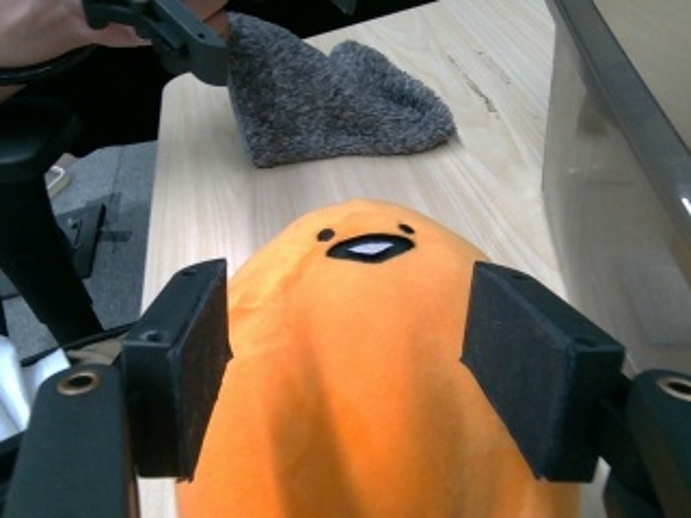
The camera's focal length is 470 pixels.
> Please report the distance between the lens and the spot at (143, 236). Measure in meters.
Approx. 1.318 m.
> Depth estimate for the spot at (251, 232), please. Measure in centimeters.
Approx. 30.7 cm.
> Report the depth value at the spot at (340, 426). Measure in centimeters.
Approx. 11.3 cm.
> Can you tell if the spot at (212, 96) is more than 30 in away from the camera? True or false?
False.
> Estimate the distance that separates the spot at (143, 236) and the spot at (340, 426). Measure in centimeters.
Approx. 134.5 cm.
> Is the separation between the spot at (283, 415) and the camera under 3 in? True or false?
False.
